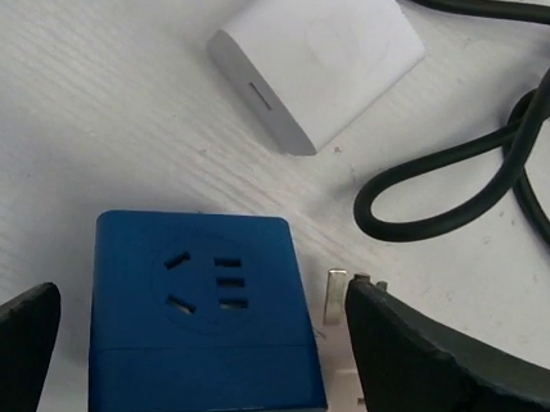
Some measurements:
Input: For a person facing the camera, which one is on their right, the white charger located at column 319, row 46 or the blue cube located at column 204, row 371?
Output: the blue cube
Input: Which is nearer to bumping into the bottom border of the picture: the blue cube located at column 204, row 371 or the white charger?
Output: the blue cube
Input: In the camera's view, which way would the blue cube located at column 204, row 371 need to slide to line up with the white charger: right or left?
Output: right
